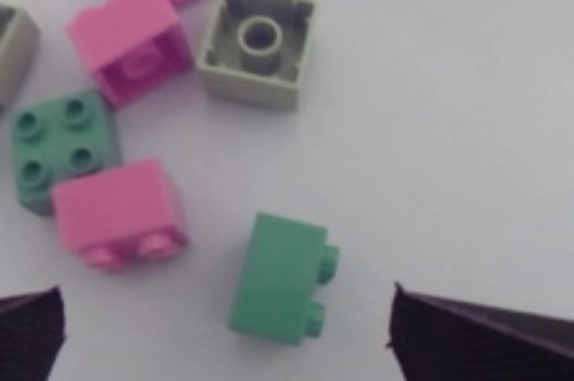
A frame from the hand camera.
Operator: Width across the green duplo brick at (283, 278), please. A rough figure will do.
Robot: Approximately 19 millimetres.
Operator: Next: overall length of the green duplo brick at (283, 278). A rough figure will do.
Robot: Approximately 31 millimetres.
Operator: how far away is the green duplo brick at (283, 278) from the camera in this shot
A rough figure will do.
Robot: Approximately 143 millimetres.
